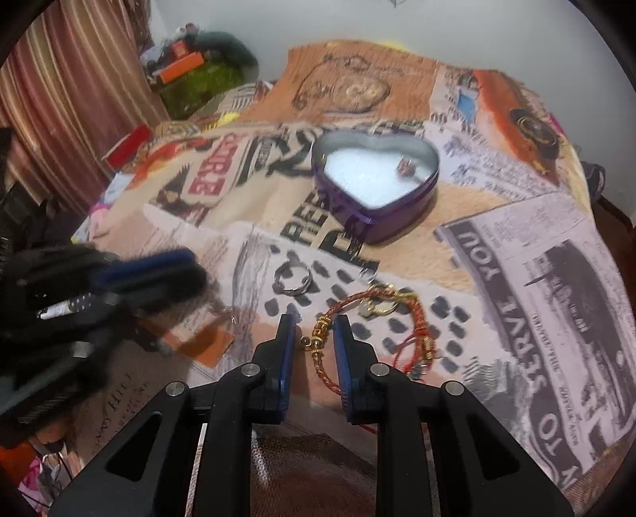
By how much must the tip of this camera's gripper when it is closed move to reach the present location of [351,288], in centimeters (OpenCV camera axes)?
(2.3, -2.2, 1.3)

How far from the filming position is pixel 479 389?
0.300 feet

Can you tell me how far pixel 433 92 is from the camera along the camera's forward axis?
1.165ft

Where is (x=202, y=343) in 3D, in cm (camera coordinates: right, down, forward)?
(-6.0, 4.5, 12.4)

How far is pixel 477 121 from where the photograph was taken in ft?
1.124

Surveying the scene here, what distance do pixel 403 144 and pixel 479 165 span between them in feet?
0.281

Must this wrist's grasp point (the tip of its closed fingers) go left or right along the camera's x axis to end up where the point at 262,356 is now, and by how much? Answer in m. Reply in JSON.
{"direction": "left", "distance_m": 0.019}

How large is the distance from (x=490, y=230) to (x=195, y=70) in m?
1.633

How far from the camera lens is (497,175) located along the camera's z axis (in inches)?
6.74

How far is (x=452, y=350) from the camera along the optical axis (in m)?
0.107

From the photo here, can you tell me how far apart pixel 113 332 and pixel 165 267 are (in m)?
0.041

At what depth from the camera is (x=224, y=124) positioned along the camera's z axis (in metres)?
0.445

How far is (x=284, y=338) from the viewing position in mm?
96

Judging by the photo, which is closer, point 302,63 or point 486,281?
point 486,281

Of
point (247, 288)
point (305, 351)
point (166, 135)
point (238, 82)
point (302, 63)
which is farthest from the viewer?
point (238, 82)

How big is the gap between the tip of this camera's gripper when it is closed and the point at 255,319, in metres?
0.031

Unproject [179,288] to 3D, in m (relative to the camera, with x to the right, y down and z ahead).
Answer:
(-0.059, 0.012, 0.100)

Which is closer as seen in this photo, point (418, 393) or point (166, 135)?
point (418, 393)

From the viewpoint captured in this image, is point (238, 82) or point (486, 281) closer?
point (486, 281)

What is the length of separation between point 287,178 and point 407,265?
0.123 metres

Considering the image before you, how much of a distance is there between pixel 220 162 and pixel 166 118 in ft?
5.613

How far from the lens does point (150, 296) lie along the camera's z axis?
3.42 inches

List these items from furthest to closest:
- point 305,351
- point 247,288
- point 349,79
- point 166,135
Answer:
1. point 166,135
2. point 349,79
3. point 247,288
4. point 305,351

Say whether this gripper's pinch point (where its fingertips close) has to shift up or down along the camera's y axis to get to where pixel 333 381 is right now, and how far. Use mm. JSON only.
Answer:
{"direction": "down", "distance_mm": 20}

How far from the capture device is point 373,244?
161 millimetres

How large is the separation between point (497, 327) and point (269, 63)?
1.783 m

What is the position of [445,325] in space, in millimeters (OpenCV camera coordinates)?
(74, 34, 116)
